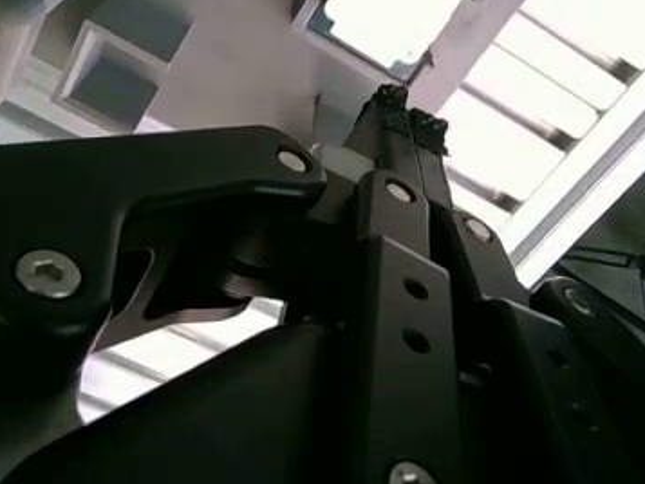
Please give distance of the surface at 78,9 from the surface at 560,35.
19.9cm.
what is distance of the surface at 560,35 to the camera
29.2cm.
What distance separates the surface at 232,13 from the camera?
28.4cm.
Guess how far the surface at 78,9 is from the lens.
28.6cm.
